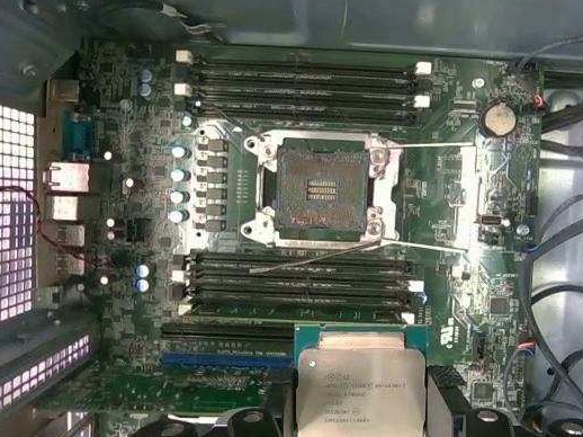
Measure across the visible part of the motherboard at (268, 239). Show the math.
Real span ≈ 29.7 cm
Edges: (59, 232), (528, 249)
Apparent span = √((528 − 59)² + (249 − 232)²) = 469 px
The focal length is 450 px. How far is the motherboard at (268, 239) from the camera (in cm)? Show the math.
Distance = focal length × real span / apparent span = 450 × 29.7 / 469 = 28.5 cm
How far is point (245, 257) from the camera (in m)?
0.293
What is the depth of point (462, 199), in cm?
29.7
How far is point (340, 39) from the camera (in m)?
0.277
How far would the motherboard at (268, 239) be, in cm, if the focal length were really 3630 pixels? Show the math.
Distance = focal length × real span / apparent span = 3630 × 29.7 / 469 = 229.9 cm
